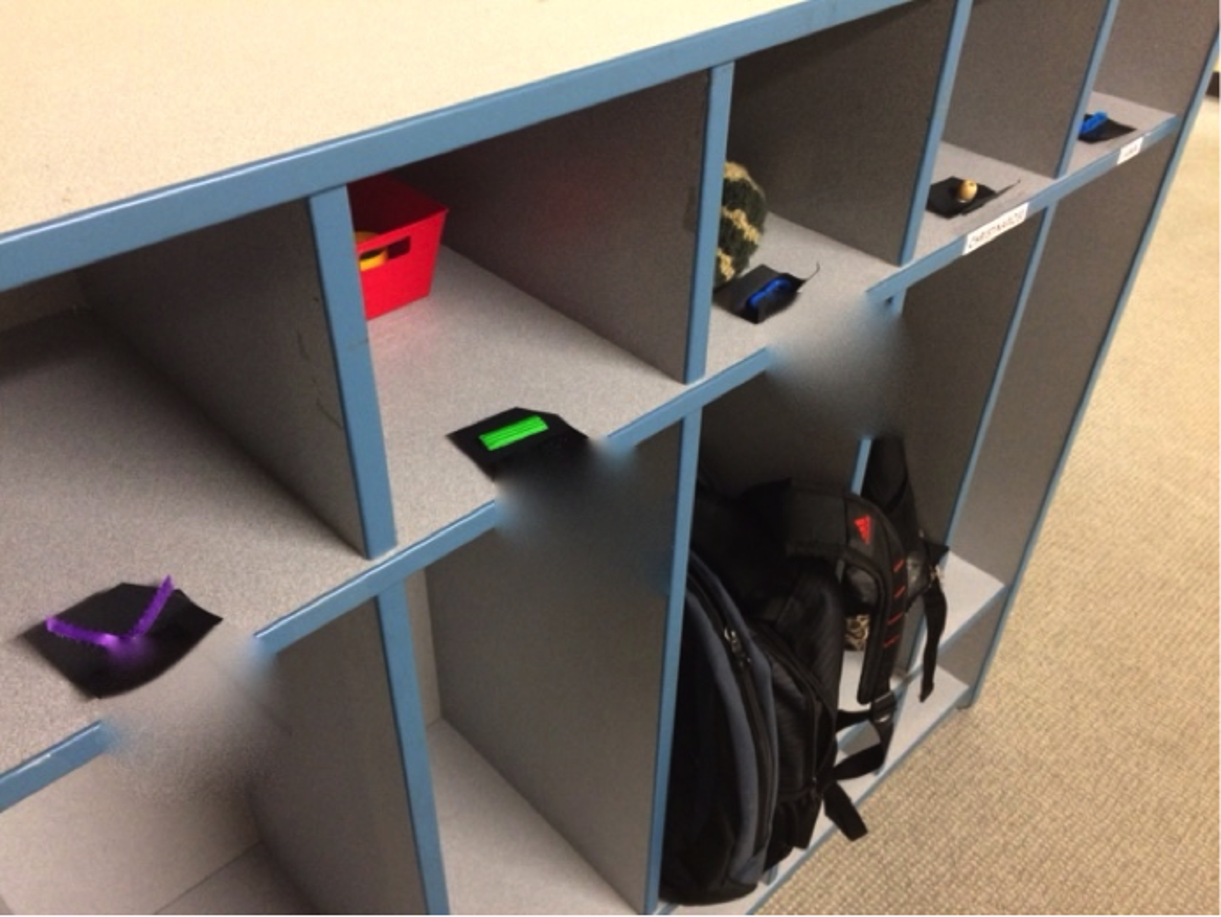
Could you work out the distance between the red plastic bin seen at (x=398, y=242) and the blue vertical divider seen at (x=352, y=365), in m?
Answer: From the red plastic bin seen at (x=398, y=242) to the blue vertical divider seen at (x=352, y=365) it is 0.27 m.
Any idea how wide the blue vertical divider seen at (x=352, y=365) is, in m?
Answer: From the image, the width of the blue vertical divider seen at (x=352, y=365) is estimated at 0.02 m.
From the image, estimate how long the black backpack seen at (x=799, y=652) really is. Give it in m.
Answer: At its longest, the black backpack seen at (x=799, y=652) measures roughly 0.47 m.
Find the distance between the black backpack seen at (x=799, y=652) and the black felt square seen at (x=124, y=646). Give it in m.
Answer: The real-world distance between the black backpack seen at (x=799, y=652) and the black felt square seen at (x=124, y=646) is approximately 0.87 m.
